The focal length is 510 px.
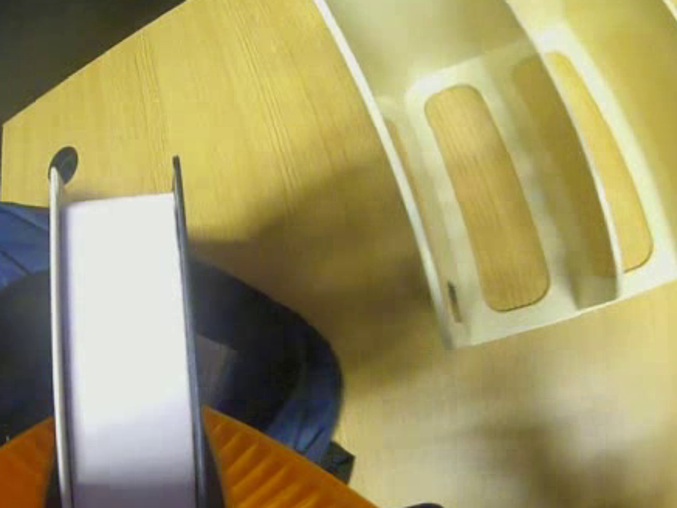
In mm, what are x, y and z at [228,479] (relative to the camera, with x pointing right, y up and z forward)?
(-20, -60, 105)

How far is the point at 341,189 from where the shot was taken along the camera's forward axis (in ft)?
1.31

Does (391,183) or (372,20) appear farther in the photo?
(391,183)

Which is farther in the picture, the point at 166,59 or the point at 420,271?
the point at 166,59

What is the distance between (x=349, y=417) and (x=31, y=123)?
1.889ft

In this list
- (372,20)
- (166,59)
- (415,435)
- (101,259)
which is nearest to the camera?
(101,259)

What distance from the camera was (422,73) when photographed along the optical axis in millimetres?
369

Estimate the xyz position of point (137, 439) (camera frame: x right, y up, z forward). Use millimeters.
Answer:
(-45, -54, 109)

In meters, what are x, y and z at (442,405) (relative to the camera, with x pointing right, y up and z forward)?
(0.089, -0.126, 0.359)

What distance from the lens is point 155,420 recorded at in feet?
0.37

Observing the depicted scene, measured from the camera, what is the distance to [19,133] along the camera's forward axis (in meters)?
0.56

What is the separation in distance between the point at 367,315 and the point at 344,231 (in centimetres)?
7.6

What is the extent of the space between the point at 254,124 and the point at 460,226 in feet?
0.69

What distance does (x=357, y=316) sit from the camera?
38.7 centimetres

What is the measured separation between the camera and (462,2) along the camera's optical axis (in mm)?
292

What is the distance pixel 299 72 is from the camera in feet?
1.38

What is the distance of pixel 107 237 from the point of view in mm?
119

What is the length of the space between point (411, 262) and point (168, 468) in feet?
0.95

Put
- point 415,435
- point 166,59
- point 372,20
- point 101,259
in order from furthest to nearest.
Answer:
1. point 166,59
2. point 415,435
3. point 372,20
4. point 101,259

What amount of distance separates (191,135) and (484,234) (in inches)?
11.67

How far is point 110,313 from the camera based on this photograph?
0.379ft

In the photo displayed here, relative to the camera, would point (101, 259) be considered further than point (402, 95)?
No

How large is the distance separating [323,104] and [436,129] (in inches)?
4.06
